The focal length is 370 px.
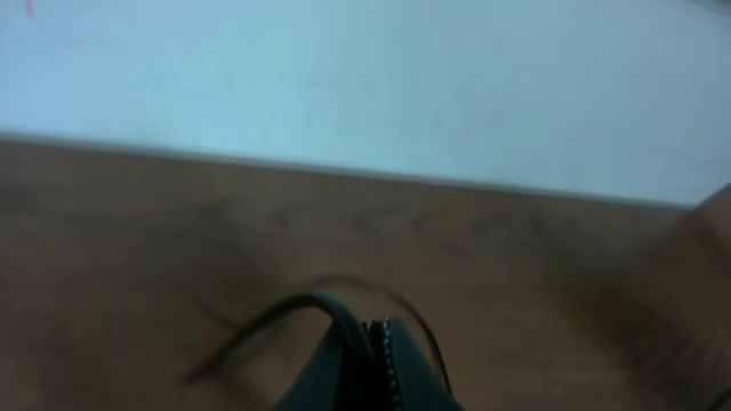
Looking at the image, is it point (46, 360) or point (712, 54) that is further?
point (712, 54)

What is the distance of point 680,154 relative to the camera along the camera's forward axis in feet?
2.398

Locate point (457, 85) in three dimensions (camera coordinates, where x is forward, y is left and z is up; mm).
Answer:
(512, -122, 167)

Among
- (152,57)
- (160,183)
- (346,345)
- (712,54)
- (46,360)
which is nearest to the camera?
(346,345)

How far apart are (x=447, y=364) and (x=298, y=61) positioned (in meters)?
0.402

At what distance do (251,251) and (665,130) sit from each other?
2.424 feet

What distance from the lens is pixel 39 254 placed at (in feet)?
1.218

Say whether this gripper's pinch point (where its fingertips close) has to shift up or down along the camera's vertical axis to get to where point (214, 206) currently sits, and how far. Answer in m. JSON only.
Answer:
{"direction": "up", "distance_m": 0.033}

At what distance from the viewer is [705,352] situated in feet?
1.932

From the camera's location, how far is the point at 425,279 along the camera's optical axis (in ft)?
1.662

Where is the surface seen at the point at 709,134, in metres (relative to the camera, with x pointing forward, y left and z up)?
(0.700, -0.650, 0.136)

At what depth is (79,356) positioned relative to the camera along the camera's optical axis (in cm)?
32.6

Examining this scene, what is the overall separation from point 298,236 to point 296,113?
0.165m

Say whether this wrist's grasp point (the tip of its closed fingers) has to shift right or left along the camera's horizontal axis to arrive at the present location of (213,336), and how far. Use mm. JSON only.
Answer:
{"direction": "left", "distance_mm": 156}

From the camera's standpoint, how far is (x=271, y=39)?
42.0cm

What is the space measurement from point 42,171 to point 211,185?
0.184m

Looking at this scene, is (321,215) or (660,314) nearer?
(321,215)

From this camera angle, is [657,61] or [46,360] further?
[657,61]

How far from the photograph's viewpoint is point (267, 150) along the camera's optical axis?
1.758ft

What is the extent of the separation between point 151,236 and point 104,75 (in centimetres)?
18.9

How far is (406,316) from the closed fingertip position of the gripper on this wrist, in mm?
382

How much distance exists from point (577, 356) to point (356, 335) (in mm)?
536

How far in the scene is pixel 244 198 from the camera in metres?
0.499

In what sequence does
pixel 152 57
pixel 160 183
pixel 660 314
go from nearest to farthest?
1. pixel 152 57
2. pixel 160 183
3. pixel 660 314

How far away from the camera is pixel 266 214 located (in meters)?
0.493

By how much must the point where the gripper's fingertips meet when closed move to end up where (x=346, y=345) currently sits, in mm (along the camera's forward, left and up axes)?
(-16, 4, 4)

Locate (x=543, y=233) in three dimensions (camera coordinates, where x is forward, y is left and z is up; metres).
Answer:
(0.656, -0.309, -0.049)
